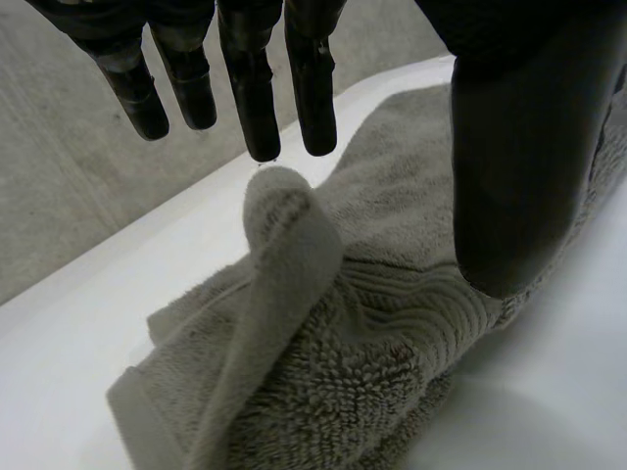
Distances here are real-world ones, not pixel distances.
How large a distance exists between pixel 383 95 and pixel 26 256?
616 mm

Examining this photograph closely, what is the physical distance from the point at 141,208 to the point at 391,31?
752mm

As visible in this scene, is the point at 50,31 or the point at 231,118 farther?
the point at 231,118

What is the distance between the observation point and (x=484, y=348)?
171 mm

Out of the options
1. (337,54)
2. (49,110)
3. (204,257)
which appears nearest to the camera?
(204,257)

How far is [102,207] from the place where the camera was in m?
0.604

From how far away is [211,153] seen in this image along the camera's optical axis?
0.706 metres

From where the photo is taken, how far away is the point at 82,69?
1.862 ft

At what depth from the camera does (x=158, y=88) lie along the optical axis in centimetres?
63.6

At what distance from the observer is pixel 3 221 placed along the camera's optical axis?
0.529m

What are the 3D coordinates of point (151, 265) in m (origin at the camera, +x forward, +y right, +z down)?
(0.403, -0.172, 0.029)

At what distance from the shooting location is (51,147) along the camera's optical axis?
1.817 ft

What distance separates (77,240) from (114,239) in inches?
2.30

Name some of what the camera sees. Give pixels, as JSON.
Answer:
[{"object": "towel", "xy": [333, 333]}]

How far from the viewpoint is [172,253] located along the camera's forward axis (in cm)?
41.0

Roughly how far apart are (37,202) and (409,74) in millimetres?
668

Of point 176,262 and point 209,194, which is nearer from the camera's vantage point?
point 176,262

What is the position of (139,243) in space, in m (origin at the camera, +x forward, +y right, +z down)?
(0.501, -0.229, 0.007)
